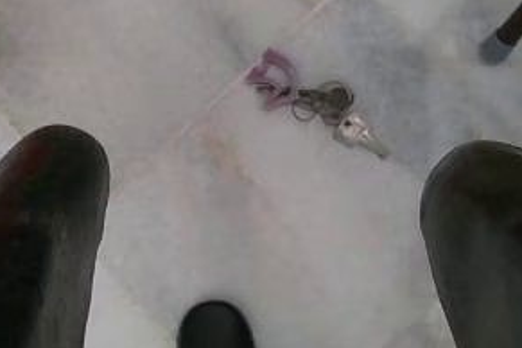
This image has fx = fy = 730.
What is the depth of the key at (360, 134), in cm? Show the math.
Actual size ≈ 4.9 cm
Opposite edges: (340, 124), (386, 147)
Size in pixels = sqrt((386 - 340)^2 + (147 - 124)^2) = 51 px
Distance = focal length * actual size / size in pixels = 730 * 4.9 / 51 = 70.1 cm
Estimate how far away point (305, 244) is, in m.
0.676
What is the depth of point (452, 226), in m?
0.096
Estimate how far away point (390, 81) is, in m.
0.701
